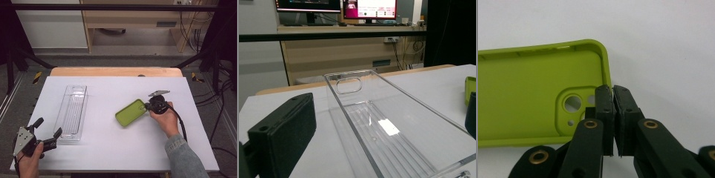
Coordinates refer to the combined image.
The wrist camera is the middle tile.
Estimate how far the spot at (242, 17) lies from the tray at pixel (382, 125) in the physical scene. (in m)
Straight line: 1.321 metres.

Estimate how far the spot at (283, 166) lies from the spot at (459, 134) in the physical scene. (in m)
Straight line: 0.155 metres.

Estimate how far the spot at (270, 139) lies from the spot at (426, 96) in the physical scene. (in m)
Straight line: 0.378 metres.

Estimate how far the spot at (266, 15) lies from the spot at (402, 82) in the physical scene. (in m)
Straight line: 1.176 metres.

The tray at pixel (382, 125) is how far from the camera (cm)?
27.9 centimetres or so.

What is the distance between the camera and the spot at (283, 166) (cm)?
Roughly 6.6 centimetres from the viewpoint.

